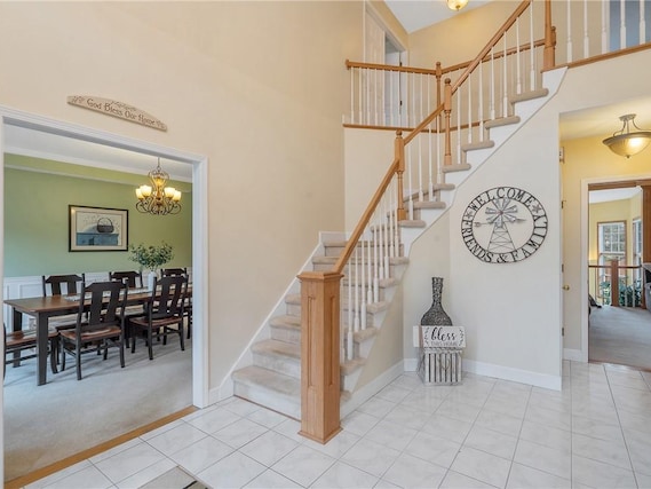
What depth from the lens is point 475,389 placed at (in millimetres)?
3079

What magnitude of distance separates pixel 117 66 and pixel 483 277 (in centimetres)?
371

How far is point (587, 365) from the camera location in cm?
362

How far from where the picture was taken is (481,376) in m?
3.41

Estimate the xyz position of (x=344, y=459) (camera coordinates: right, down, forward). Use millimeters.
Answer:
(131, 1398, 2117)

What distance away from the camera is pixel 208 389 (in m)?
2.92

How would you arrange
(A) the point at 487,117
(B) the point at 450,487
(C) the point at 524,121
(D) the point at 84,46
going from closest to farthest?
(B) the point at 450,487
(D) the point at 84,46
(C) the point at 524,121
(A) the point at 487,117

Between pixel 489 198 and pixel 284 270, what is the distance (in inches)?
92.6

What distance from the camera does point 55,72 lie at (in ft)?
6.96

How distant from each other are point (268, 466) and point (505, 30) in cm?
449

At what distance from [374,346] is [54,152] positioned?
5831mm

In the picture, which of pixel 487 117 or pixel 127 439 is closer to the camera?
pixel 127 439

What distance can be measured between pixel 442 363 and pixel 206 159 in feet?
9.62

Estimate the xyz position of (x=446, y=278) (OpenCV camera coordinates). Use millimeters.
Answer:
(1380, 388, 3636)

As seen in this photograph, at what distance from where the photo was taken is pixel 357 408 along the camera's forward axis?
9.12ft

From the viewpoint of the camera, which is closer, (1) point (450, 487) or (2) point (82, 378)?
(1) point (450, 487)

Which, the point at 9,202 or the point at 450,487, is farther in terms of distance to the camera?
the point at 9,202

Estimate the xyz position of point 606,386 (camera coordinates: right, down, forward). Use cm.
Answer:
(275, 138, 306)

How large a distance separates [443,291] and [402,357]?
0.87 m

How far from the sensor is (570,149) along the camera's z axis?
396cm

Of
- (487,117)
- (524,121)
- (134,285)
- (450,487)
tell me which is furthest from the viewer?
(134,285)

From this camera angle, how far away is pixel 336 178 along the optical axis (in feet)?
14.7

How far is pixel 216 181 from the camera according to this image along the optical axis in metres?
2.99
